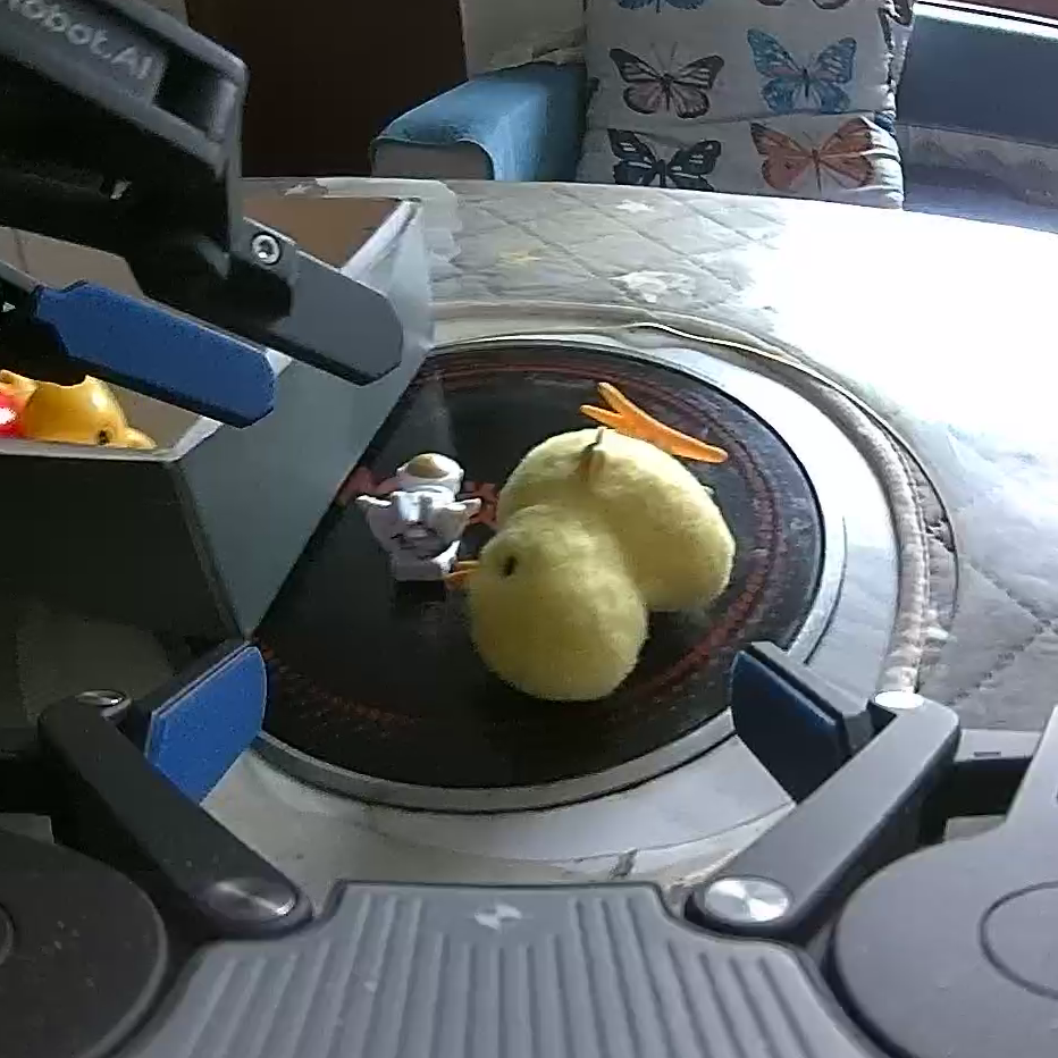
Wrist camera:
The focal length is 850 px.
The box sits 21.1 centimeters from the camera.
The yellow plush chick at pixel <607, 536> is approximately 7.1 centimeters in width.
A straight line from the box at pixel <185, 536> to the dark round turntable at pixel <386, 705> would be 7.1 centimeters long.
